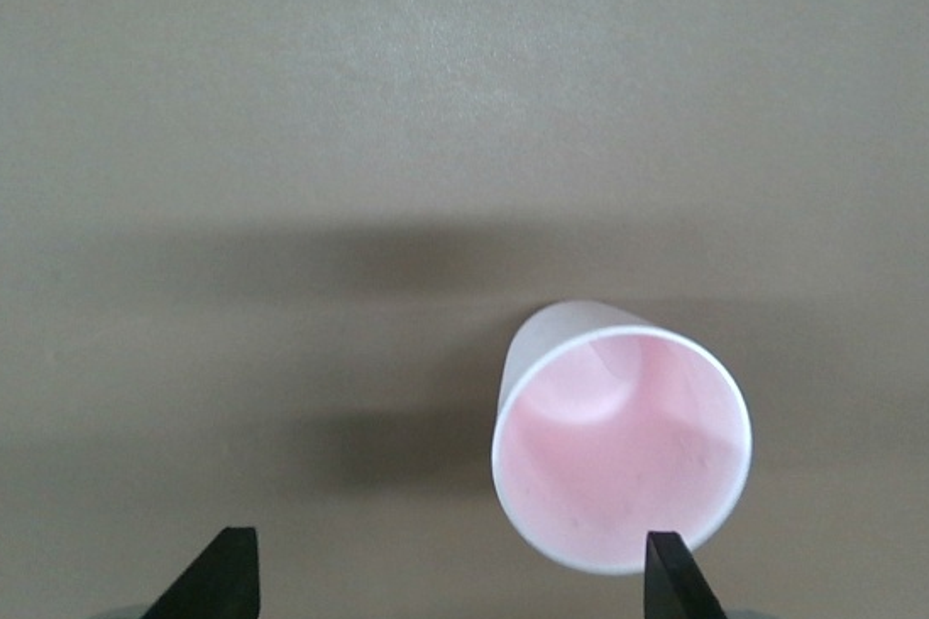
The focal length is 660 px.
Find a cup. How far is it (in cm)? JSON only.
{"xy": [623, 425], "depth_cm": 25.3}
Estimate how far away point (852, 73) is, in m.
0.251
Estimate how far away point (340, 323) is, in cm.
25.7
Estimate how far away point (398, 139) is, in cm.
24.4
